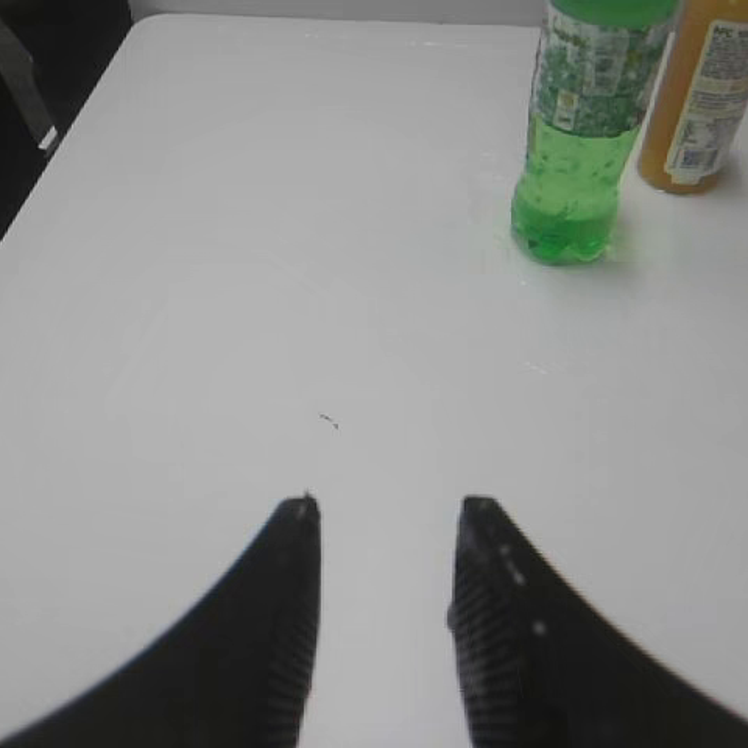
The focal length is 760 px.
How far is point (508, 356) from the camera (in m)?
0.42
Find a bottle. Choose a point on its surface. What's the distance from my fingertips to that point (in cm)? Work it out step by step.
Where the fingertips would meet: pixel (386, 557), depth: about 12.0 cm
Bottle: pixel (602, 50), depth: about 35.3 cm
Ahead = object depth - fingertip depth = 35.3 - 12.0 = 23.3 cm
Right of the fingertips: about 10.3 cm
Down from the fingertips: about -17.0 cm
Distance = sqrt(ahead^2 + right^2 + down^2) = sqrt(23.3^2 + 10.3^2 + (-17.0)^2) = 30.6 cm
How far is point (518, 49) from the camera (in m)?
0.62
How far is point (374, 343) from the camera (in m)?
0.43
